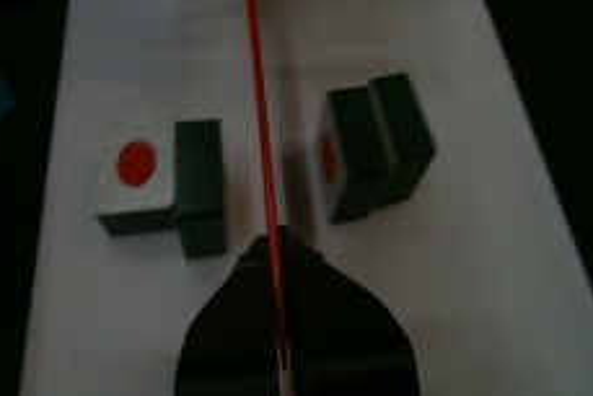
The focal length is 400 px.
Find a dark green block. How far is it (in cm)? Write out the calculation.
Location: (200, 179)
Edge pixels: (178, 189), (222, 187)
Apparent span = sqrt((222 - 178)^2 + (189 - 187)^2) = 44 px
Real span ≈ 1.6 cm
Depth = focal length * real span / apparent span = 400 * 1.6 / 44 = 14.5 cm
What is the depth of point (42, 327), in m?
0.17
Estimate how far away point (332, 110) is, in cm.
16.4
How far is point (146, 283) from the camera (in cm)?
17.4
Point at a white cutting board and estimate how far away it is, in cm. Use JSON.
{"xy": [482, 270], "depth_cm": 18.5}
